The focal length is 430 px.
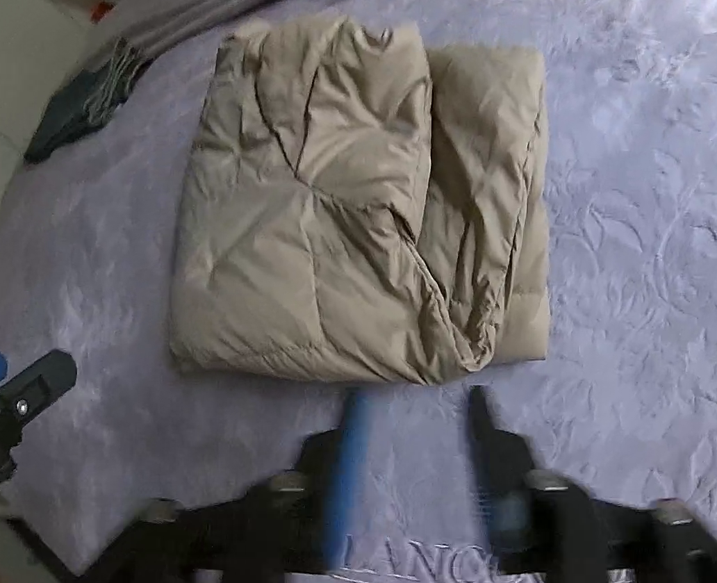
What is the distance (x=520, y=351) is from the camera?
23.1 cm

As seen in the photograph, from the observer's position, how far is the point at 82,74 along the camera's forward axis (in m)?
0.801

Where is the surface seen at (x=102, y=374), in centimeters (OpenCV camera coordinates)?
(-30.3, 9.6, 42.5)

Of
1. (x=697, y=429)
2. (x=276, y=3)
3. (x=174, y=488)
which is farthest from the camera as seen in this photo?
(x=276, y=3)

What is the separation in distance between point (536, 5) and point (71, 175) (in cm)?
78.2

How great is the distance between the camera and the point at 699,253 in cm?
21.9

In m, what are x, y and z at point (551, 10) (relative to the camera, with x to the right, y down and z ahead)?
(0.193, -0.298, 0.338)

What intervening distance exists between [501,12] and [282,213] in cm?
34.0

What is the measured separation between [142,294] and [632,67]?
21.43 inches

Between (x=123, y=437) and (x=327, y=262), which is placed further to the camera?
(x=123, y=437)

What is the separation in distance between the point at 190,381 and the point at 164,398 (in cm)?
4.2

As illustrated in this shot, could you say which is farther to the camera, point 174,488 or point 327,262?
point 174,488

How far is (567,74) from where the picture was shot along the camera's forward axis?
1.007ft

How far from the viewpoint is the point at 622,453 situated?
20.6cm

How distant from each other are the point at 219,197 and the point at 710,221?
0.354 meters

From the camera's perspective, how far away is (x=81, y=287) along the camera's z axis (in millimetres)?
494

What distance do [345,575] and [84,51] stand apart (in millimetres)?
1477

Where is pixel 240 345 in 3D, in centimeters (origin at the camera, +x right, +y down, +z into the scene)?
(-7.2, 3.3, 24.9)

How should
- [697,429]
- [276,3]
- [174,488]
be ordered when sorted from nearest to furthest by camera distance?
[697,429] → [174,488] → [276,3]

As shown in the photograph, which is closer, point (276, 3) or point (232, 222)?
point (232, 222)

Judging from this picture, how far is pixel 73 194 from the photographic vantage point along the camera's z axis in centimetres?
59.5

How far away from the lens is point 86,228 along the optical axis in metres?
0.534

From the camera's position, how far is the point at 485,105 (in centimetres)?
22.1
